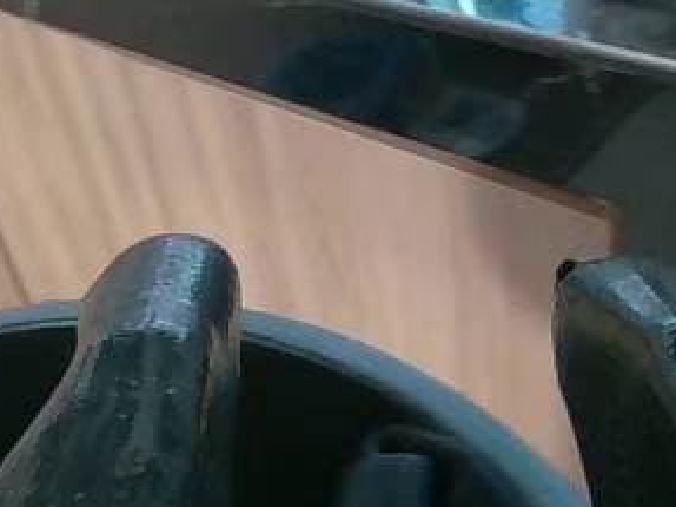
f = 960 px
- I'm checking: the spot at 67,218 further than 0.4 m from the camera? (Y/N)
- Y
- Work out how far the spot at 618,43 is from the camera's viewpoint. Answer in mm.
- 476 mm
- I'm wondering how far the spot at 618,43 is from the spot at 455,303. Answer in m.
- 0.248 m
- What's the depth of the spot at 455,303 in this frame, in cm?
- 67.3 cm
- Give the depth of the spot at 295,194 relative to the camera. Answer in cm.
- 73.2 cm
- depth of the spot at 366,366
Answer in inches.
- 8.7 in
